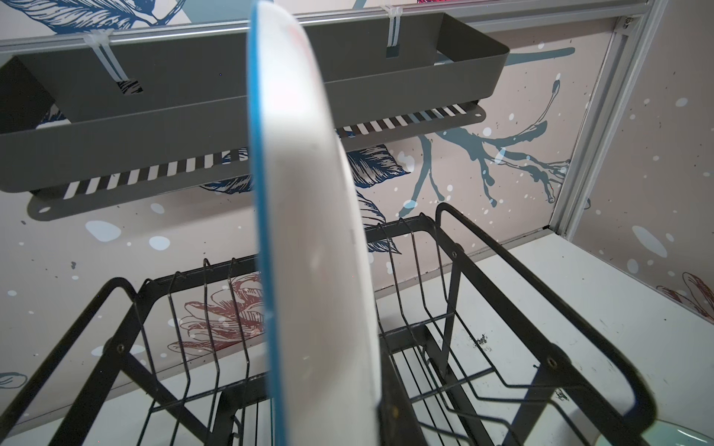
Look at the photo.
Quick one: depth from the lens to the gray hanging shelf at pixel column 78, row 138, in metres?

0.149 metres.

